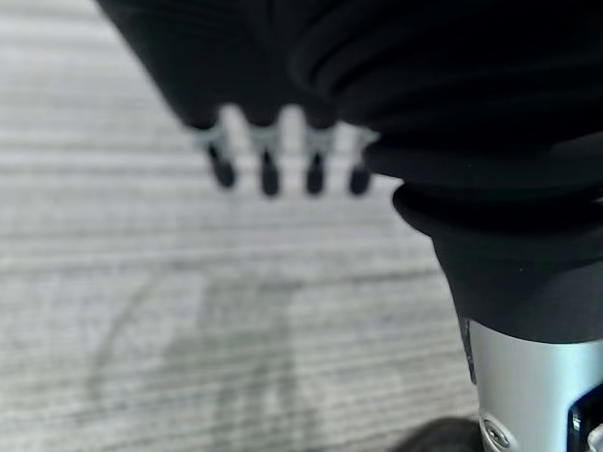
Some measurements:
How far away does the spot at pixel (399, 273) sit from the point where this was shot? The camera depth at the spot at pixel (399, 273) is 26.8cm.
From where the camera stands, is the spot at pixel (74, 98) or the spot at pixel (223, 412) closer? In the comparison between the spot at pixel (74, 98) and the spot at pixel (223, 412), the closer to the camera is the spot at pixel (223, 412).
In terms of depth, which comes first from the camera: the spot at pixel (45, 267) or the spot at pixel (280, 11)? Comparing the spot at pixel (45, 267) with the spot at pixel (280, 11), the nearer to the camera is the spot at pixel (280, 11).
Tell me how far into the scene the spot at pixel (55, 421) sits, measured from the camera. Looking through the camera, the spot at pixel (55, 421) is about 18.0cm away.
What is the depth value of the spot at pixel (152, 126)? The distance from the camera to the spot at pixel (152, 126) comes out to 33.0cm.
